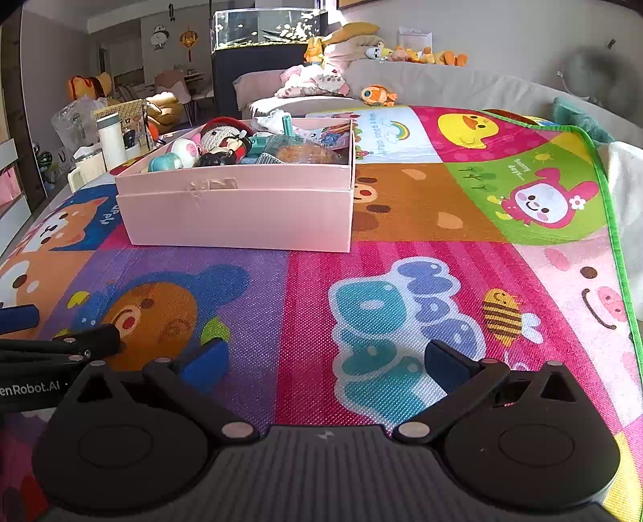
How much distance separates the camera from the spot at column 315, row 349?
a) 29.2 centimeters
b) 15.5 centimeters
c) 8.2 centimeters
b)
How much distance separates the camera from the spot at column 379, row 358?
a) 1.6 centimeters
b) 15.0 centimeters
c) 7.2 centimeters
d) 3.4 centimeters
b)
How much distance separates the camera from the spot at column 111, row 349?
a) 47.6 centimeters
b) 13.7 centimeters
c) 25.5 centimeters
b)
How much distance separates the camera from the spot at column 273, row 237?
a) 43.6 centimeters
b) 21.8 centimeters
b)
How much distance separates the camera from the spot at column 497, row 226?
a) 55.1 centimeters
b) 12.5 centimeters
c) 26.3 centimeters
c)
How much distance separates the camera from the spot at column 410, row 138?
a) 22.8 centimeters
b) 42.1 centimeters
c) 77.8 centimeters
b)
